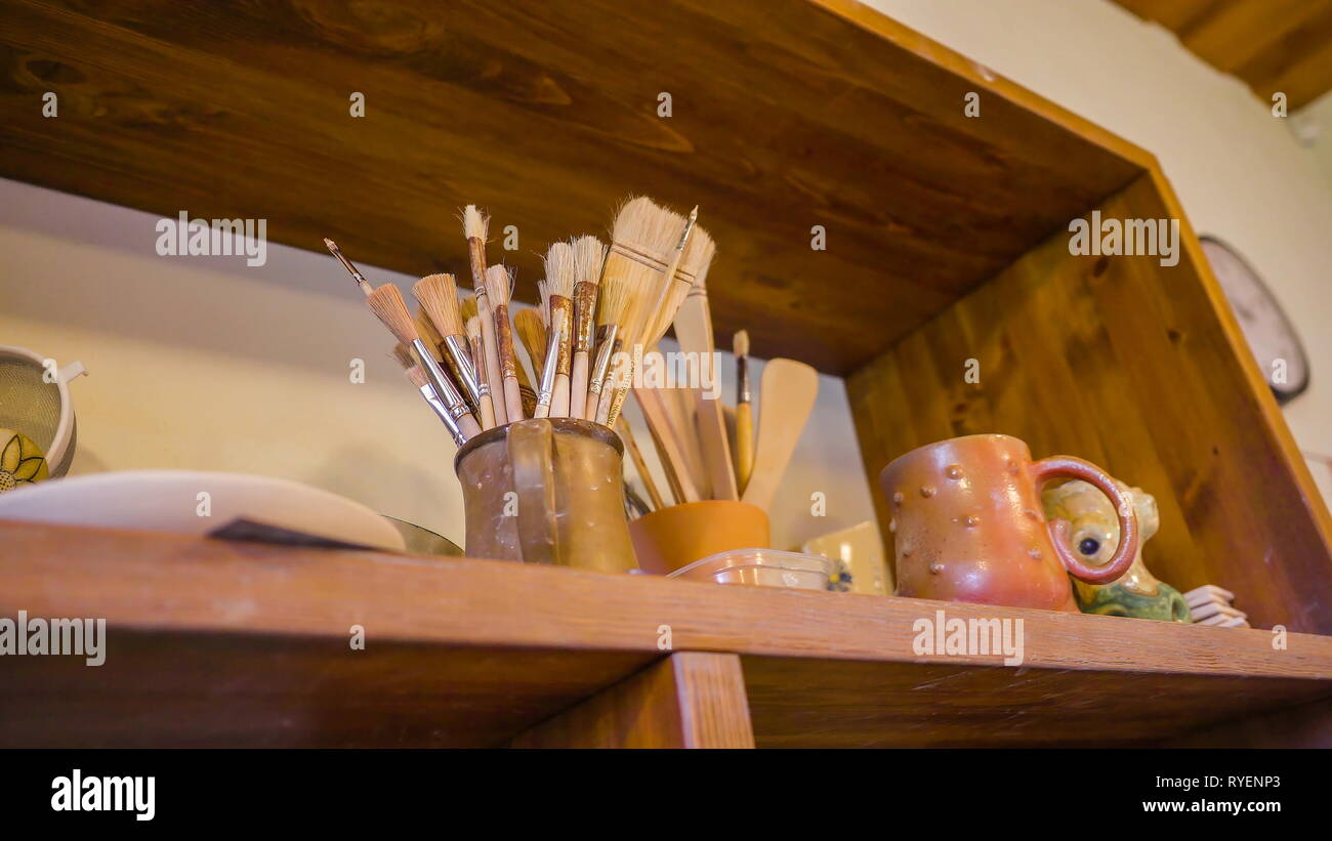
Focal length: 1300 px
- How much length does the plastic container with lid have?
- My estimate is 82 mm.
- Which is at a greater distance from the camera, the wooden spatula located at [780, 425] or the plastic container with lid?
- That would be the wooden spatula.
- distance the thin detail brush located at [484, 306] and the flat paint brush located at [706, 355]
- Around 177 mm, point to point.
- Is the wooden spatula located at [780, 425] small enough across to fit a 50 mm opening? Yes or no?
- Yes
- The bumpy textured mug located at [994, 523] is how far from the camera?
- The depth is 681 mm.
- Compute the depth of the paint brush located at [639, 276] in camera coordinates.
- Looks like 684 mm.
